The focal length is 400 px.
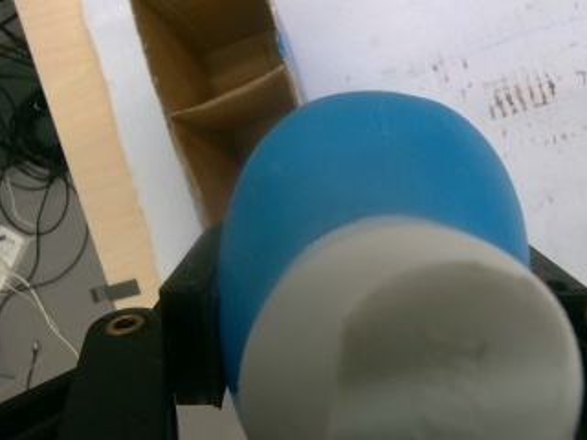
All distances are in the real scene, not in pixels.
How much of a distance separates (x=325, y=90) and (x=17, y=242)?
1246 millimetres

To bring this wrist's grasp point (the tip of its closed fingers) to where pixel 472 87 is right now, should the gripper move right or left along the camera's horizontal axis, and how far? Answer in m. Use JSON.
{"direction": "right", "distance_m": 0.178}

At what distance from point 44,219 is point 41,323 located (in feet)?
1.13

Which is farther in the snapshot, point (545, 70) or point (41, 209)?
point (41, 209)

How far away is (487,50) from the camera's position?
1.359 feet

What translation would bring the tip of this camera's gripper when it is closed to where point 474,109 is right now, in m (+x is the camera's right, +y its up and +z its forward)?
(0.181, 0.129, 0.309)

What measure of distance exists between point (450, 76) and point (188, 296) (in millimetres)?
431

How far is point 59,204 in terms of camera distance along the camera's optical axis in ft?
4.11

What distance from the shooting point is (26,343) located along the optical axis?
1338 millimetres

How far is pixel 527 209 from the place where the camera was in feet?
1.39

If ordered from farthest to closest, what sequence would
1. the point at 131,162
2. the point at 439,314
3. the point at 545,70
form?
the point at 131,162 > the point at 545,70 > the point at 439,314

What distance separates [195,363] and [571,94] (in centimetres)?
48.3

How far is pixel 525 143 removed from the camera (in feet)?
1.37

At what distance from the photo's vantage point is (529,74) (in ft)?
1.35

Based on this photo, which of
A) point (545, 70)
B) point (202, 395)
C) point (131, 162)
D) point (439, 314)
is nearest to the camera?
point (439, 314)

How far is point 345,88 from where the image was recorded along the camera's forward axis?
44.0cm

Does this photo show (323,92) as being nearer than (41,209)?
Yes

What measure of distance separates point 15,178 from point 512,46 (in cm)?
138.1

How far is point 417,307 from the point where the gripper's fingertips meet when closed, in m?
0.06

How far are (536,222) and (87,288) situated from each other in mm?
1269

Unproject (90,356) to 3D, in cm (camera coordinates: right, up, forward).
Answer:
(-3.2, -2.2, 6.4)

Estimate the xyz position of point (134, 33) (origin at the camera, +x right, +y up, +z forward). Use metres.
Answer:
(-0.184, 0.217, 0.472)

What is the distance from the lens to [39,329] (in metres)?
1.32

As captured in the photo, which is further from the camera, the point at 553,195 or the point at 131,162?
the point at 131,162

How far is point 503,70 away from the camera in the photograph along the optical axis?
414 mm

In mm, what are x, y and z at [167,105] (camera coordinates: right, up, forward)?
(-95, 87, 309)

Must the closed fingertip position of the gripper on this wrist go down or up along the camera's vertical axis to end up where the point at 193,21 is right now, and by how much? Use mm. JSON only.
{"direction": "up", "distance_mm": 195}
